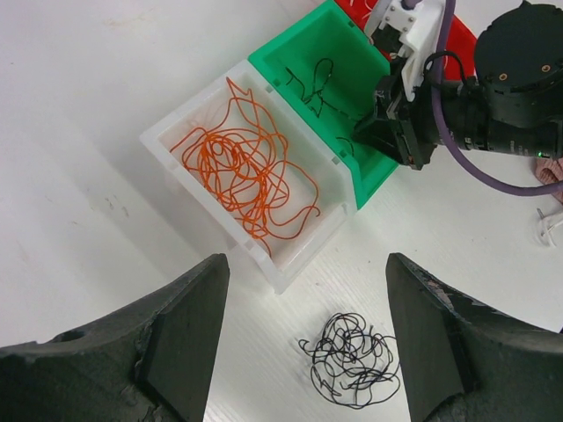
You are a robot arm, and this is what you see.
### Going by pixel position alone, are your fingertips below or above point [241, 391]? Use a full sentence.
In the frame, the fingertips are above point [241, 391].

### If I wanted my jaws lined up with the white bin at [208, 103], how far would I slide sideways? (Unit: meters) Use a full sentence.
Centering the tool tip on the white bin at [208, 103] calls for a sideways translation of 0.092 m left.

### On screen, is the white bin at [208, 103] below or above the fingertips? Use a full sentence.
In the image, the white bin at [208, 103] is above the fingertips.

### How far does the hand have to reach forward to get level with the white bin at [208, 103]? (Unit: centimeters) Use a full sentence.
The gripper's remaining advance to be level with the white bin at [208, 103] is 22.1 cm.

